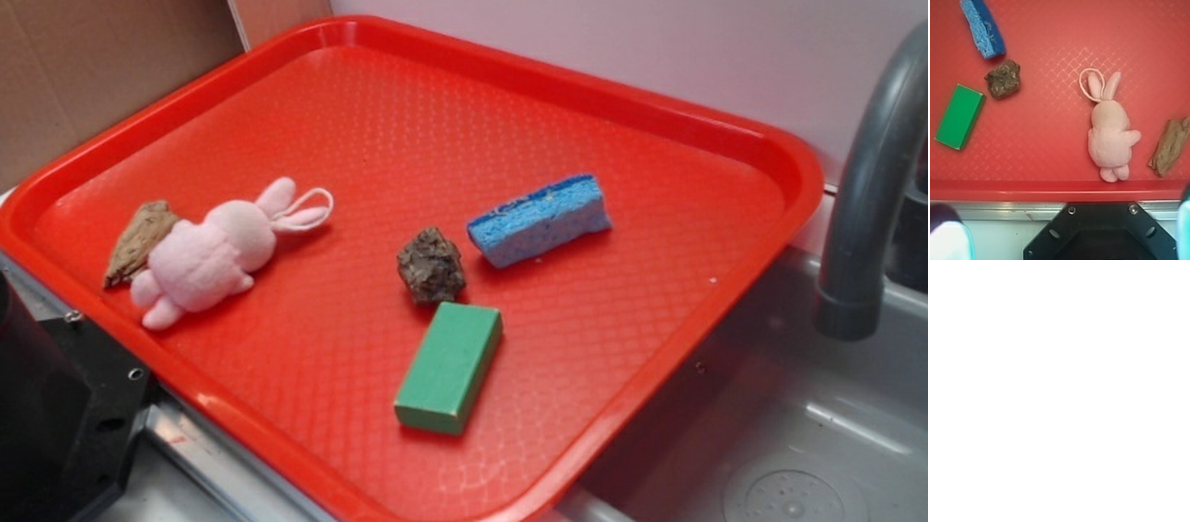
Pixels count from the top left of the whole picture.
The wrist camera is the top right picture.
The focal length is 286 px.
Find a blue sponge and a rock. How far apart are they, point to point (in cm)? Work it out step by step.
Blue sponge: pixel (984, 26), depth ≈ 26.9 cm
Rock: pixel (1003, 79), depth ≈ 27.0 cm
Offset across the image ≈ 5.4 cm
Depth offset = 27.0 - 26.9 = 0.1 cm
Straight-line distance = √(offset across the image² + depth offset²) = √(5.4² + 0.1²) = 5.4 cm
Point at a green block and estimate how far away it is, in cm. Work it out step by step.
Position in the image: (959, 116)
Edge pixels: (947, 146), (972, 89)
Apparent size = √((972 - 947)² + (146 - 89)²) = 62 px
Actual size ≈ 6.1 cm
Distance from the camera = focal length · actual size / apparent size = 286 · 6.1 / 62 = 28.1 cm
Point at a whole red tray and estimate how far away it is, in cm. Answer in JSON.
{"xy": [1084, 13], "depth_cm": 30.2}
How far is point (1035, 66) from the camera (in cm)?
29.4
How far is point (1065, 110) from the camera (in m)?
0.291
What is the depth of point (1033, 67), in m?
0.294
